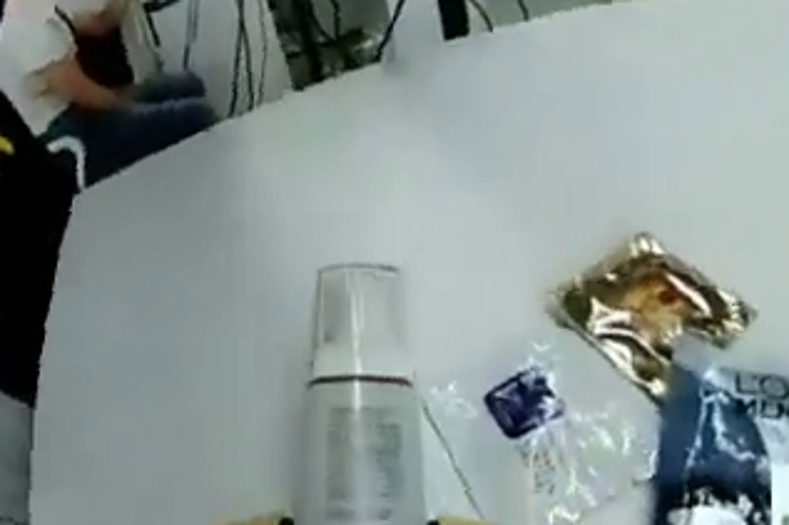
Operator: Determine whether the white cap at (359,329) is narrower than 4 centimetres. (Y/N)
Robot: Y
